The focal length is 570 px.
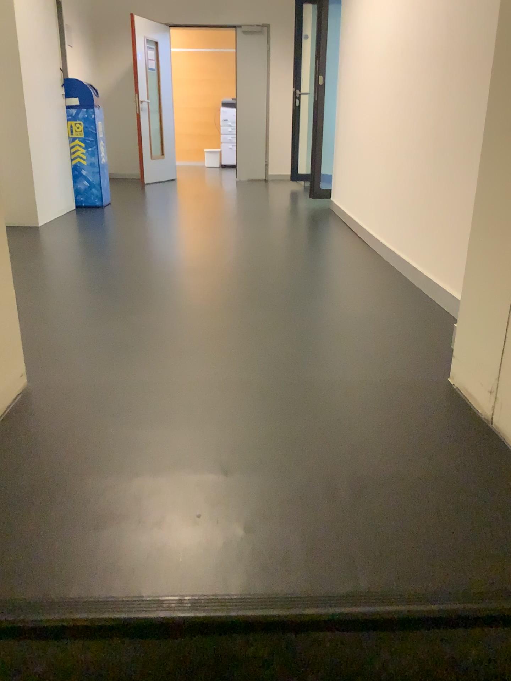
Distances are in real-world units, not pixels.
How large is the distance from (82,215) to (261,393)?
12.1 ft

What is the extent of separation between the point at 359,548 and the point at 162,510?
376 millimetres

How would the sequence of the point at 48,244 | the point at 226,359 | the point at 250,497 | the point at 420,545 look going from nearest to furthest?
the point at 420,545 < the point at 250,497 < the point at 226,359 < the point at 48,244

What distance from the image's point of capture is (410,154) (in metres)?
2.81

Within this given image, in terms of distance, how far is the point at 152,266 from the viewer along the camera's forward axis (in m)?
3.03

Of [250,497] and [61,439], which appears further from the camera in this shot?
[61,439]

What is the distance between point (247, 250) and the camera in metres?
3.43

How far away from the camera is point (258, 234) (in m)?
3.93

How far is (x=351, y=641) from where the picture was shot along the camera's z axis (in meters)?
0.88

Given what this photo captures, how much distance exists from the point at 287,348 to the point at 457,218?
2.99 ft

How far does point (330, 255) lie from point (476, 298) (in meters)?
1.88

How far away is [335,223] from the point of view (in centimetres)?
438

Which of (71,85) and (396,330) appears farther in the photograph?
(71,85)

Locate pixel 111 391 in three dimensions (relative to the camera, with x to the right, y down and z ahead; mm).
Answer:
(-401, 163, 1591)

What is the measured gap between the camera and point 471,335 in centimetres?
153

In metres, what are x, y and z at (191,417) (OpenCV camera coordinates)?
(-0.16, 0.22, 1.45)

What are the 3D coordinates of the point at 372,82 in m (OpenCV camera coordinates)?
(0.74, -1.57, 3.55)

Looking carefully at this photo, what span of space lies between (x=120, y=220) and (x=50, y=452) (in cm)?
347

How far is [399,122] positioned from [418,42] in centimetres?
42

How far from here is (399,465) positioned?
124cm

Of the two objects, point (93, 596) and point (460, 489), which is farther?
point (460, 489)

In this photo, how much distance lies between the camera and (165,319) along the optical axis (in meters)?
2.20

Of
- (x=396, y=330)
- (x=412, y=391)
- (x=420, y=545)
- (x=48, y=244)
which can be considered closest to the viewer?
(x=420, y=545)
